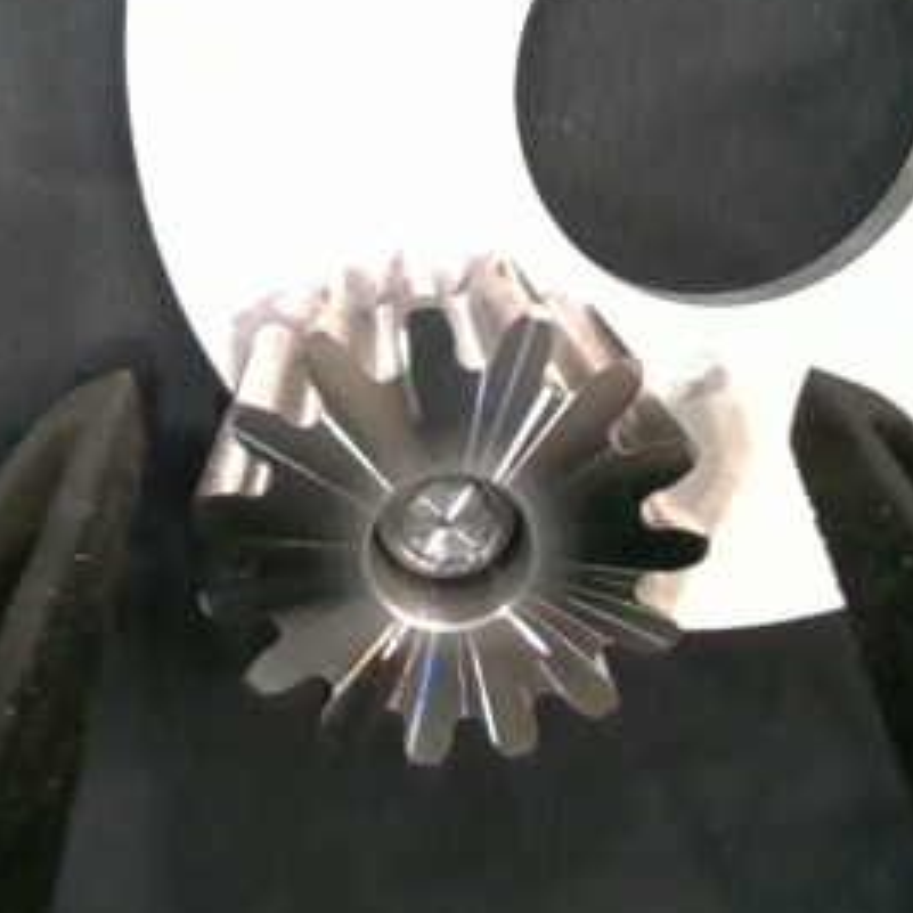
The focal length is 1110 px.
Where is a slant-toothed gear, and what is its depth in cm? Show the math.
Pixel: (442, 521)
Endpoints: (388, 708), (531, 290)
Span in the image = √((531 − 388)² + (708 − 290)²) = 442 px
True span ≈ 4.5 cm
Depth = focal length × true span ÷ span in the image = 1110 × 4.5 ÷ 442 = 11.3 cm
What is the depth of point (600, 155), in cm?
13.3
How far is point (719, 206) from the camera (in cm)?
13.5
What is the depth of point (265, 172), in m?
0.126
